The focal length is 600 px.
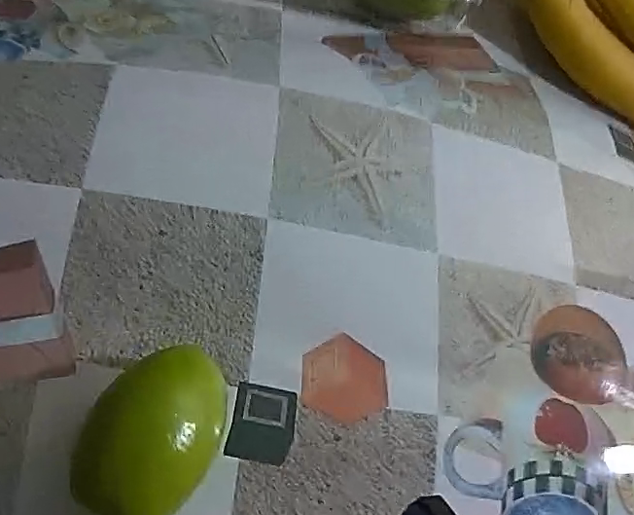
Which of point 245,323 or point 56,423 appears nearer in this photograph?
point 56,423

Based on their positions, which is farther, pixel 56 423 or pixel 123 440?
pixel 56 423

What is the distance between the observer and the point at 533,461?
0.20 metres

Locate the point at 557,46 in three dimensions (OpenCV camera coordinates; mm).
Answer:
(132, -112, 288)

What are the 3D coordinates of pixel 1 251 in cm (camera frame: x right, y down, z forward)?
(-10.8, -0.4, 18.5)

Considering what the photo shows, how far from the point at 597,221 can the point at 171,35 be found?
0.689 ft

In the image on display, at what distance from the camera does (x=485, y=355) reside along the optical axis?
216 millimetres

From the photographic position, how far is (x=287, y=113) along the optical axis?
0.24 meters

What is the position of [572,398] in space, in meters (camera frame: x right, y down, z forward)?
(0.104, 0.051, 0.218)

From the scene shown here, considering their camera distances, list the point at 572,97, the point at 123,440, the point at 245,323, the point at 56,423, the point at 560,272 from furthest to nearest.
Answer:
the point at 572,97
the point at 560,272
the point at 245,323
the point at 56,423
the point at 123,440

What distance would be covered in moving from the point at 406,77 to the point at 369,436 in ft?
0.53

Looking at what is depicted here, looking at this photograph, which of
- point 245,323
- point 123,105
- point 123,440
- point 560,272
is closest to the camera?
point 123,440

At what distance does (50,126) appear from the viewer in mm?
210

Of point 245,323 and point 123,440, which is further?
point 245,323

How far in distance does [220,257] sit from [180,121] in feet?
0.20

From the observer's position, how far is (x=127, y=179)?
208mm

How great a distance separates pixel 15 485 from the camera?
0.15 m

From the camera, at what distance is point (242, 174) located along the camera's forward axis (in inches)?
8.70

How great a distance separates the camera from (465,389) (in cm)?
20.8

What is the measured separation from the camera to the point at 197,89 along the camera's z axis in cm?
23.4

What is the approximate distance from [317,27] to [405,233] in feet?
0.37

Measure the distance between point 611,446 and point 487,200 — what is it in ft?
0.37

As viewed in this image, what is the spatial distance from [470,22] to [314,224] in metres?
0.17
